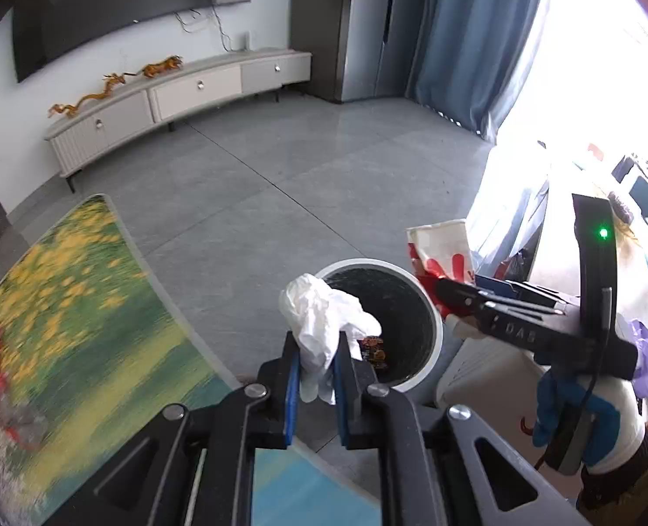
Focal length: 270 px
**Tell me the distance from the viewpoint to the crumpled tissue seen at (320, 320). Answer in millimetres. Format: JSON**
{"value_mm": 104}

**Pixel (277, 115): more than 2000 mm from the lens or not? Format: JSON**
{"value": false}

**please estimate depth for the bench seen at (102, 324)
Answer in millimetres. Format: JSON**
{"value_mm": 165}

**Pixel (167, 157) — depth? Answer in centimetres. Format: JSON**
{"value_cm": 115.8}

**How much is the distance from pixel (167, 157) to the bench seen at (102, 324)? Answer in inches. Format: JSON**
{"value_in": 52.3}

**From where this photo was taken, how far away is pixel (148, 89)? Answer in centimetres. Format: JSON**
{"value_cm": 98.1}

